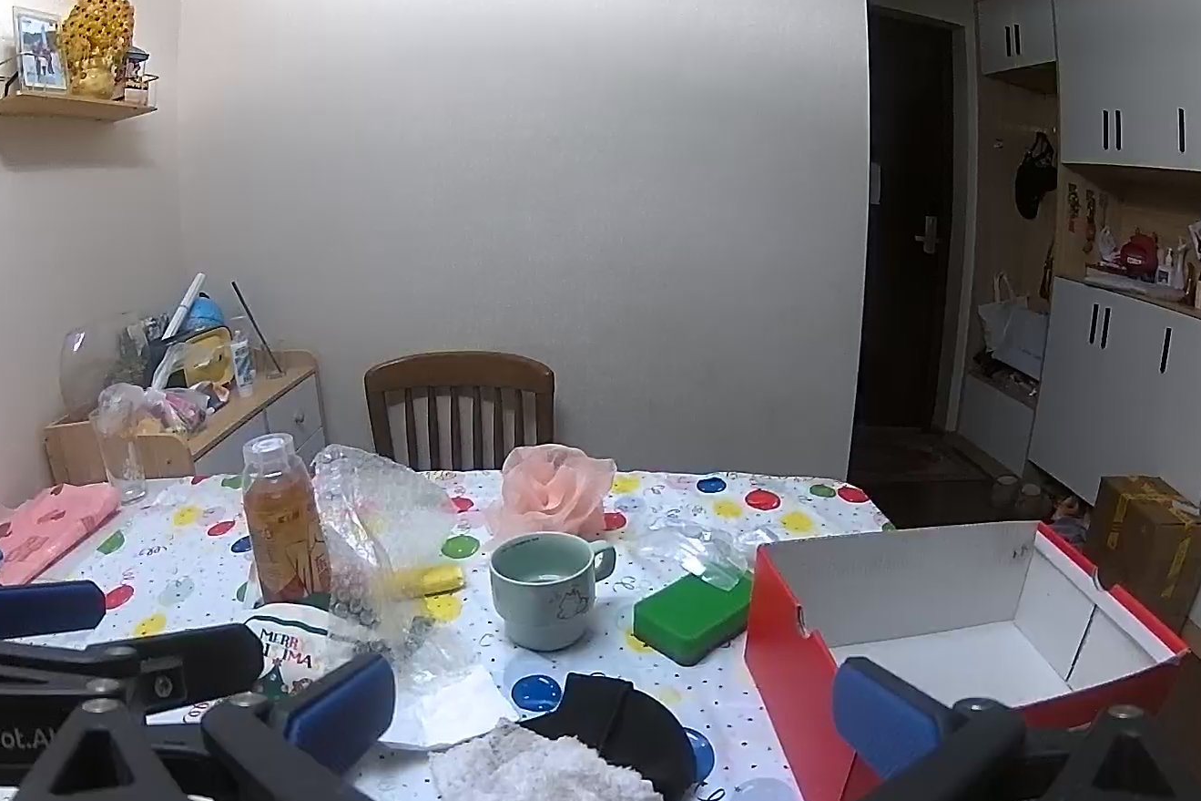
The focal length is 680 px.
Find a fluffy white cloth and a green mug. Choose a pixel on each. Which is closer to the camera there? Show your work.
Fluffy white cloth: at (513, 788), depth ≈ 36.3 cm
Green mug: at (548, 595), depth ≈ 52.1 cm
Compare the depths: 36.3 < 52.1
Answer: fluffy white cloth
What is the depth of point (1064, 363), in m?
2.167
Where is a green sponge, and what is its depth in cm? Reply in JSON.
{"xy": [685, 620], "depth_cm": 54.8}
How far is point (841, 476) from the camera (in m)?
1.648
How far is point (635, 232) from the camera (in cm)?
139.0
